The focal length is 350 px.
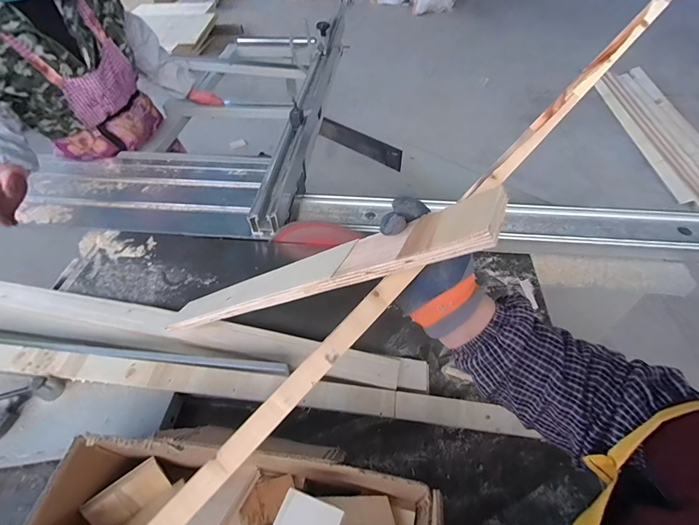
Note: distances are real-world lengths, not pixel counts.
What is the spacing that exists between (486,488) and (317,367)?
0.398 metres

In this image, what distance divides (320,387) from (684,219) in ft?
3.821

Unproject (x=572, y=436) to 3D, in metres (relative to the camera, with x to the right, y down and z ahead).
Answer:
(0.212, 0.165, 0.334)

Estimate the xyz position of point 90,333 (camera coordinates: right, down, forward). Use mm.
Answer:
(-490, 134, 665)

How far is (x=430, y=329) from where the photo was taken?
1.188 ft

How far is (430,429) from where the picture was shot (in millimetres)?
585

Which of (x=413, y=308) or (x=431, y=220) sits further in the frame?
(x=413, y=308)

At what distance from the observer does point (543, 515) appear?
1.682 ft

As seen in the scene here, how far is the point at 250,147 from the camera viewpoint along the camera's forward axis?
8.896ft

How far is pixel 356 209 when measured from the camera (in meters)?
1.079

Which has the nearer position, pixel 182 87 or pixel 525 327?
pixel 525 327

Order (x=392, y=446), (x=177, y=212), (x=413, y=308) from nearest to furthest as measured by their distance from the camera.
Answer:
(x=413, y=308)
(x=392, y=446)
(x=177, y=212)

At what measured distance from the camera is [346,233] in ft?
2.696

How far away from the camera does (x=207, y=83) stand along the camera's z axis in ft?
5.396

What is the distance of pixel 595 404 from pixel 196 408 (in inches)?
23.19

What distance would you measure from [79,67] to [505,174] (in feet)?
3.669

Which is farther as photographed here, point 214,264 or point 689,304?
point 689,304

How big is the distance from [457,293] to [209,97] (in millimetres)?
1303

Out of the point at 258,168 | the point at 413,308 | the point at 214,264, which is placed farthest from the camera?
the point at 258,168

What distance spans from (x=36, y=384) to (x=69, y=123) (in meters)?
0.817

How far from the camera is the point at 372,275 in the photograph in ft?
1.051

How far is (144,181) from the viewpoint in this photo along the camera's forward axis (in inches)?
40.47

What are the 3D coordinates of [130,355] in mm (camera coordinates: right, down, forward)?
(-367, 155, 589)
